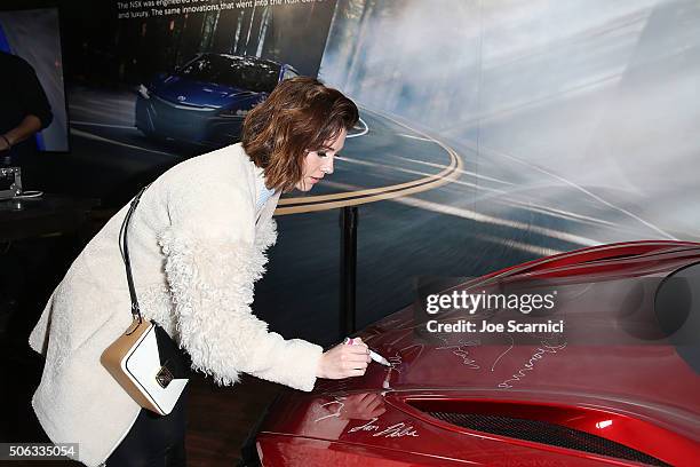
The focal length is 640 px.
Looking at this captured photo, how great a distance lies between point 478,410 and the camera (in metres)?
1.09

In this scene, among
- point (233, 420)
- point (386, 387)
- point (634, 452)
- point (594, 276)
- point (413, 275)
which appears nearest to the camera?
point (634, 452)

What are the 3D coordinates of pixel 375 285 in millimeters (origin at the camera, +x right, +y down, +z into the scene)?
(140, 283, 3459)

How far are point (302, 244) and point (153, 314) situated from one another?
2.37 m

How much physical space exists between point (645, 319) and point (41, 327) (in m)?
1.32

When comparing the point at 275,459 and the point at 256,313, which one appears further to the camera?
the point at 256,313

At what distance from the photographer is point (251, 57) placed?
3.70 m

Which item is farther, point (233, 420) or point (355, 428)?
point (233, 420)

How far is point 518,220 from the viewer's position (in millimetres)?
3109

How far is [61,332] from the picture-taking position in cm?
128

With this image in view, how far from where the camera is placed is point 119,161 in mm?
4242

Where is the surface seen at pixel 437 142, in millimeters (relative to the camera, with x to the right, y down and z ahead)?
(450, -468, 3270)

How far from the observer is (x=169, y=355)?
1258 millimetres

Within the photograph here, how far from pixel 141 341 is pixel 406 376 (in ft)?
1.65

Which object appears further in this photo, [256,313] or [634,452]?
[256,313]

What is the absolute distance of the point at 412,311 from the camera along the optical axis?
1.59 metres

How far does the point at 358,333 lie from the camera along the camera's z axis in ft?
5.05

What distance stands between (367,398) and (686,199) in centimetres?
227

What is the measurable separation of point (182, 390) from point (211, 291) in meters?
0.43

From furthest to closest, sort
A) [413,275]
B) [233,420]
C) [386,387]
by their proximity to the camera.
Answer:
[413,275], [233,420], [386,387]

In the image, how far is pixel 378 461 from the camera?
0.94 m

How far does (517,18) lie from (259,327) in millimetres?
2450

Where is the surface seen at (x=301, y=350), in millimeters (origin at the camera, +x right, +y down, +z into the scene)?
(-85, 204, 1107)
